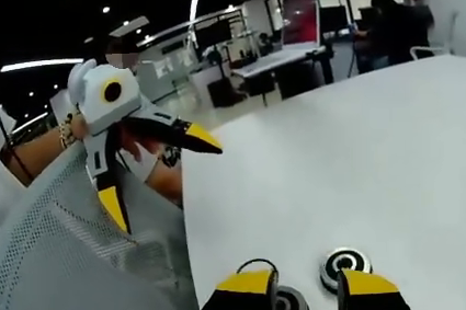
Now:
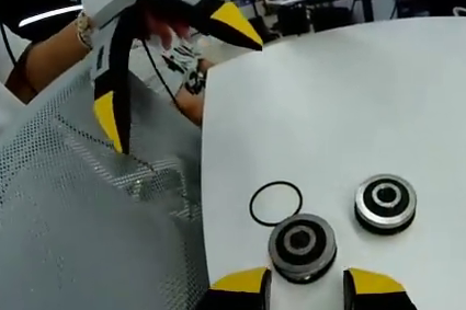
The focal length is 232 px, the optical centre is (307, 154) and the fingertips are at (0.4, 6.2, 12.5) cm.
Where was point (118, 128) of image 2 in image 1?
[124, 217]
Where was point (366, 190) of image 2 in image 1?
[328, 262]
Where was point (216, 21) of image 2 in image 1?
[189, 136]
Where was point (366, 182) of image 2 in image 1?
[328, 254]
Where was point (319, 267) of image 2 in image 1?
out of view
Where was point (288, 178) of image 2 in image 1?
[265, 255]
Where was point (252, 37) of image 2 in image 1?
[221, 143]
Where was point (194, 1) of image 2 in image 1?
[169, 122]
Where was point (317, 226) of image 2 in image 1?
[290, 295]
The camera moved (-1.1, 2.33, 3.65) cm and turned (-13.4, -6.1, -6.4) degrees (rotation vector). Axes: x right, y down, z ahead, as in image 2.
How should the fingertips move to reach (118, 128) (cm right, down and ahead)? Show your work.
In image 1: (124, 217)
Lens distortion: too large to triangulate
Depth by eye ~ 13.2 cm
Right of the camera ~ -14.3 cm
Down from the camera ~ -2.0 cm
From the fingertips = (right, down, depth) - fingertips = (-14.3, -2.0, 13.2) - (0.4, 6.2, 12.5) = (-14.7, -8.2, 0.7) cm
Is that point where the fingertips would close? no
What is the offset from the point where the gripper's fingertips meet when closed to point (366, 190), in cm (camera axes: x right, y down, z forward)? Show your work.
In image 1: (328, 262)
Lens distortion: small
Corrected for the turn = (328, 262) rotated by (13.4, 6.1, 6.4) degrees = (342, 205)
Disparity in x = 342 - 366 = -24 px
Pixels from centre = 342 - 307 = 35 px
Depth = (focal length * move right - pixels from centre * move ahead) / disparity = (232 * (-1.1) - 35 * 3.65) / (-24) = (-255.2 - 127.75) / (-24) = -382.95 / (-24) = 16.0 cm
Right of the camera = (x - centre x) * depth / focal length = (366 - 307) * 16.0 / 232 = 4.1 cm
Down from the camera = (y - centre y) * depth / focal length = (190 - 154) * 16.0 / 232 = 2.5 cm
From the fingertips = (right, down, depth) - fingertips = (4.1, 2.5, 16.0) - (0.4, 6.2, 12.5) = (3.7, -3.7, 3.5) cm
Is that point where the fingertips would close? no
